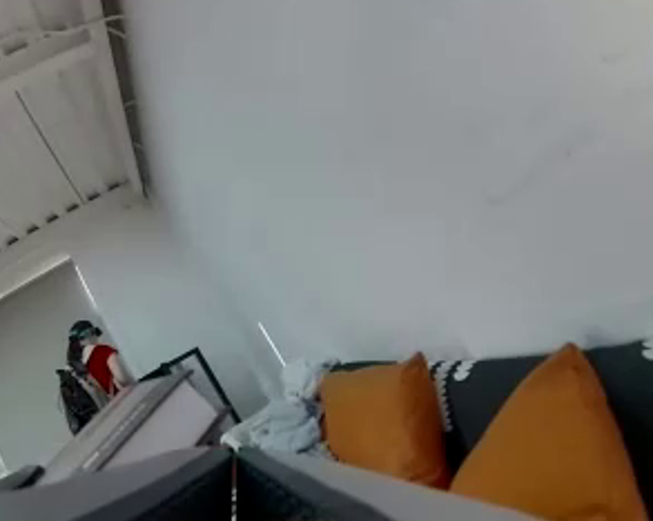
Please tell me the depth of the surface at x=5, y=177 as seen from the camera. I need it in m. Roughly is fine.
approx. 1.7 m
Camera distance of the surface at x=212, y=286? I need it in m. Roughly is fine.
approx. 2.9 m
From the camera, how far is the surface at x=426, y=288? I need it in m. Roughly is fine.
approx. 0.8 m
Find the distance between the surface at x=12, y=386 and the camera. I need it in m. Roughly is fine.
approx. 2.2 m
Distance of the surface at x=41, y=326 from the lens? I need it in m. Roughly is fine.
approx. 2.4 m
